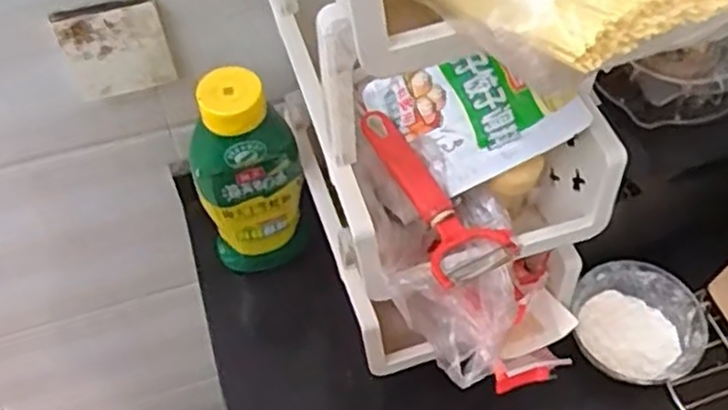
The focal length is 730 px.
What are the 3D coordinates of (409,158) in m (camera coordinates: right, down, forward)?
(0.036, -0.036, 0.577)

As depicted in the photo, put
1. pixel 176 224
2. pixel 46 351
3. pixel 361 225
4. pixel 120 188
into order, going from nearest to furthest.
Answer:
pixel 361 225 < pixel 120 188 < pixel 176 224 < pixel 46 351

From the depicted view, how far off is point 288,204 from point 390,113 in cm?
15.2

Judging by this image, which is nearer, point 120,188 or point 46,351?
point 120,188

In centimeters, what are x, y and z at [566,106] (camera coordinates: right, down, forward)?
(14.2, -6.9, 51.4)

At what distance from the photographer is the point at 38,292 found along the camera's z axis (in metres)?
0.88

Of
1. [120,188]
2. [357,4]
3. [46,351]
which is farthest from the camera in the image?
[46,351]

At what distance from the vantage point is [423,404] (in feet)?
2.30

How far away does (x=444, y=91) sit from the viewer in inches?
22.74

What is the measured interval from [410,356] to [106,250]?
0.42 metres

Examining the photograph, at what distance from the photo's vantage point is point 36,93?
635 millimetres

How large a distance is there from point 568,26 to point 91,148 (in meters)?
0.56

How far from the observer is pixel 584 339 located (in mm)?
691

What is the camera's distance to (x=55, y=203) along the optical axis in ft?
2.54

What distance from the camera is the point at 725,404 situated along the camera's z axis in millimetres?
679

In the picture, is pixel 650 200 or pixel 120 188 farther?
pixel 120 188

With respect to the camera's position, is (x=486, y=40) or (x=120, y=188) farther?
(x=120, y=188)

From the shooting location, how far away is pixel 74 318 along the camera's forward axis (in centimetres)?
94.8

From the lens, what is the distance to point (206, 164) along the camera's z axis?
650mm

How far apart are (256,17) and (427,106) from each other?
18.9 centimetres

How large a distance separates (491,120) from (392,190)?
0.09 metres

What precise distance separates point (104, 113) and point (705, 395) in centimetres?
61.5

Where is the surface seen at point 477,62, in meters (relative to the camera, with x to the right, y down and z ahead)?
(0.087, -0.109, 0.563)
